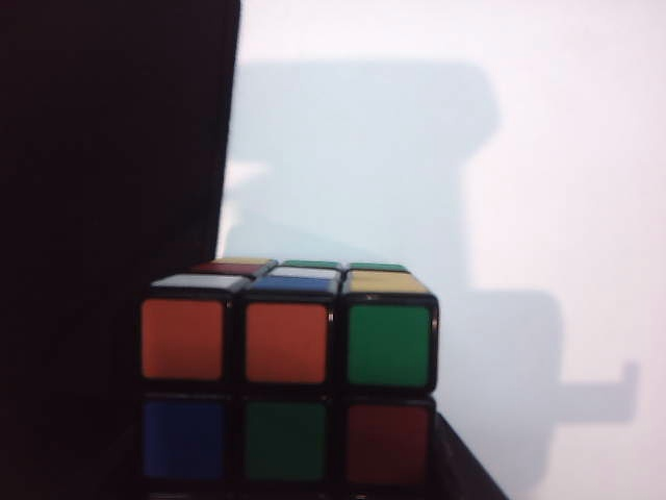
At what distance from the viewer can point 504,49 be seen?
14.3cm

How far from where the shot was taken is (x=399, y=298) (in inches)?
3.57

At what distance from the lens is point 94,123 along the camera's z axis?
140 millimetres

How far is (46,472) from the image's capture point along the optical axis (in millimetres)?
146

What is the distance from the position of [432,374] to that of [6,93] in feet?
0.470

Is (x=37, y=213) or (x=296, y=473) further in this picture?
(x=37, y=213)

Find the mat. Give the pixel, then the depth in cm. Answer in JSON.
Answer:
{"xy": [104, 157], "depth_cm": 14.1}

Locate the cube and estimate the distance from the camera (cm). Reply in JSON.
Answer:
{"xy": [290, 374], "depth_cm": 9.0}

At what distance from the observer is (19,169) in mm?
140

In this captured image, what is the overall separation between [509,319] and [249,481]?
94 millimetres

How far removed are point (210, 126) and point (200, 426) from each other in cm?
8.7

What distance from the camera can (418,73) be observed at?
5.62 inches

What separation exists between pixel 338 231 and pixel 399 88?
0.154 ft

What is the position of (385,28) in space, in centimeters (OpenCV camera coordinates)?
(1.4, -6.5, 14.2)

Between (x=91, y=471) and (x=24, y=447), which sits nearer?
(x=91, y=471)

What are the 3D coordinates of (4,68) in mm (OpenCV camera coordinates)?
(-98, -53, 139)

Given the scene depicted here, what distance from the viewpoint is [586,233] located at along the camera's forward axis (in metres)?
0.147

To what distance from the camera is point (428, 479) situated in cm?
9.1

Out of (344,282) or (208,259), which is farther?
(208,259)
